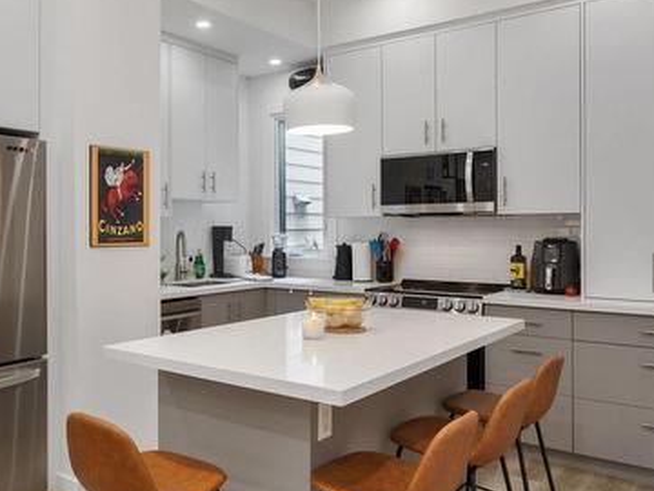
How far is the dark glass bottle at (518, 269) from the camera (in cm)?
401.6
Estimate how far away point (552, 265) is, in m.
3.742
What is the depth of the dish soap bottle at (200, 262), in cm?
480.9
